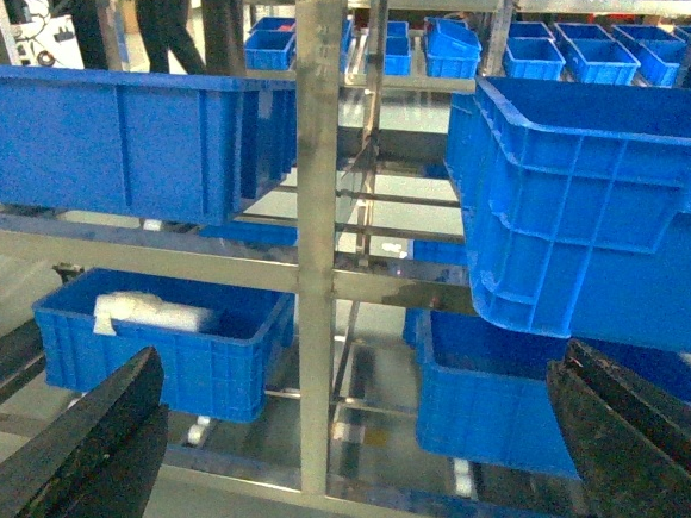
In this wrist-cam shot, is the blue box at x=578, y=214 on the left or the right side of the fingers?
right
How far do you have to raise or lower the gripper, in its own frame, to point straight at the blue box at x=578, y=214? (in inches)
down 3.4
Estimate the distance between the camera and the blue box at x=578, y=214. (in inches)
13.6
